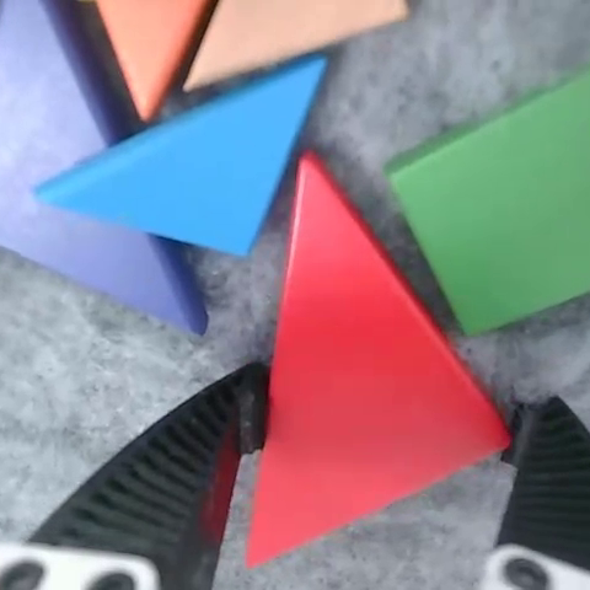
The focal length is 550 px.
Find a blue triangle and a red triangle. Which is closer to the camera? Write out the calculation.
Blue triangle: pixel (191, 173), depth ≈ 8.6 cm
Red triangle: pixel (363, 393), depth ≈ 10.7 cm
Compare the depths: 8.6 < 10.7
Answer: blue triangle
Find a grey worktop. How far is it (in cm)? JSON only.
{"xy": [14, 406], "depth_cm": 12.1}
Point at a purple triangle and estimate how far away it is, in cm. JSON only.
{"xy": [11, 155], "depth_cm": 8.9}
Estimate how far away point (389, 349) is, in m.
0.102
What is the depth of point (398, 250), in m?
0.103
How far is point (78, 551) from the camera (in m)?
0.075
